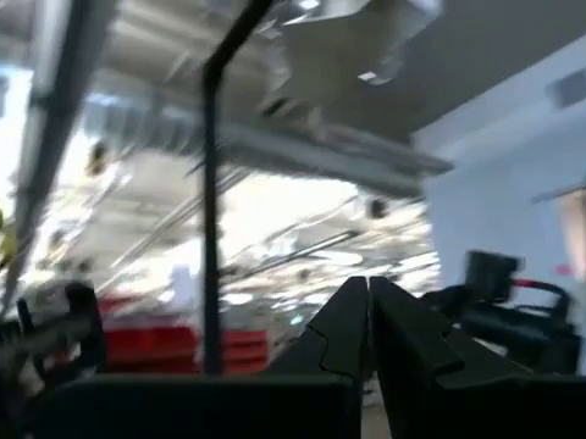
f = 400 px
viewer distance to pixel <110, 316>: 3.33 m.
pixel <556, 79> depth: 2.25 m.
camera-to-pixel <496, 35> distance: 2.14 m.
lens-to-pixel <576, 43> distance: 2.18 m.
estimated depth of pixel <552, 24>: 2.08 m.
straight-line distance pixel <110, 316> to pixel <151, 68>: 2.12 m.
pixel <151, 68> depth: 2.11 m.
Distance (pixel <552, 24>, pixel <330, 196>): 1.99 m.
